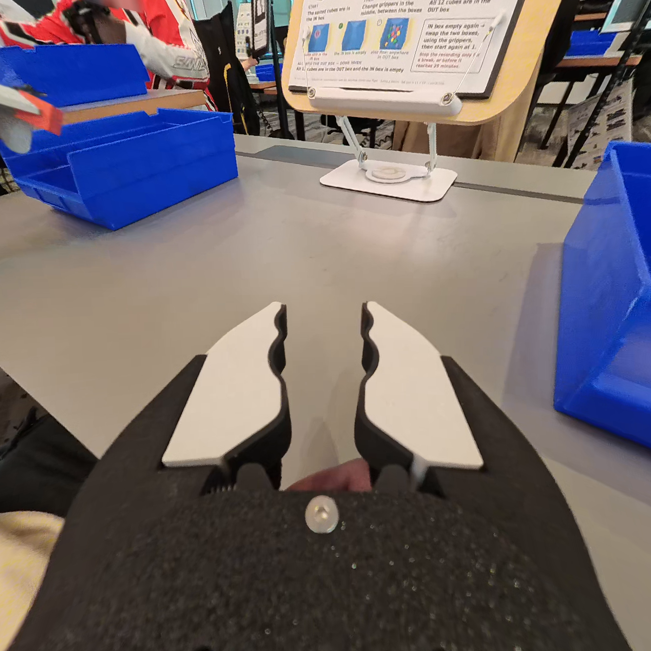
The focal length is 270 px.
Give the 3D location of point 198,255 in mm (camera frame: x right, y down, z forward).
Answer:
(-162, -89, 348)

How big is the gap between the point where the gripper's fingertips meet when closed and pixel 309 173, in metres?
0.512

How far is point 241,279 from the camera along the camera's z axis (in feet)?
1.010

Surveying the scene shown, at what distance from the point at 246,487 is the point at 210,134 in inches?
22.53

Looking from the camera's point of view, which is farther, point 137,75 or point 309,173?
point 137,75

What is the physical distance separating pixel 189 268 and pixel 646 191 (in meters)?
0.498

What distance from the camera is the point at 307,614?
0.127 feet

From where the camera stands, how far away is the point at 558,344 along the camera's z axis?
8.71 inches

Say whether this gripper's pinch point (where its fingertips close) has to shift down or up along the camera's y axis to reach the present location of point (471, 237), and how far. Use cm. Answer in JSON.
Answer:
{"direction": "up", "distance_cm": 10.4}

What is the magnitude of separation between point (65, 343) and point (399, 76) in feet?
1.590

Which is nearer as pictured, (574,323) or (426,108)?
(574,323)

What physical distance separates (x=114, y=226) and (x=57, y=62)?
0.588m

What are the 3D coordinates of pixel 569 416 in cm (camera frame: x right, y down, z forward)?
(16.4, 6.1, 18.4)

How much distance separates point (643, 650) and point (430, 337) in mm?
180

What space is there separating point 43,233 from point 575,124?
8.561 feet

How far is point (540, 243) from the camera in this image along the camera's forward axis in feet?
1.112

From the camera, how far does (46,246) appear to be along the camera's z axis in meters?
0.376

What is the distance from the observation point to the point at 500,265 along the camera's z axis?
30.9cm

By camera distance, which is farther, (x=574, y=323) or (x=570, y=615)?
(x=574, y=323)

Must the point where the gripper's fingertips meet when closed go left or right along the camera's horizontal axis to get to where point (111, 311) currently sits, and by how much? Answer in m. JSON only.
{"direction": "left", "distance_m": 0.216}

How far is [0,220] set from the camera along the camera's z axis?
44.0 centimetres

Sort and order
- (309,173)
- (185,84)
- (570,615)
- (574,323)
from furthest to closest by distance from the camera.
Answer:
(185,84)
(309,173)
(574,323)
(570,615)

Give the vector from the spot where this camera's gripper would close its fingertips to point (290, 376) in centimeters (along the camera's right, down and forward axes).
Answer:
(-2.7, 5.0, 7.1)

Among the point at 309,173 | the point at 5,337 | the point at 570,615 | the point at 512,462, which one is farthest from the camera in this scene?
the point at 309,173

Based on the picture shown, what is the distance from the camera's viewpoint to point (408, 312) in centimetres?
26.2

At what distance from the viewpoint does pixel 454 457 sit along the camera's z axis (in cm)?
6.3

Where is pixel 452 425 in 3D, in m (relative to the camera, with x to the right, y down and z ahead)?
(0.032, 0.026, 0.070)
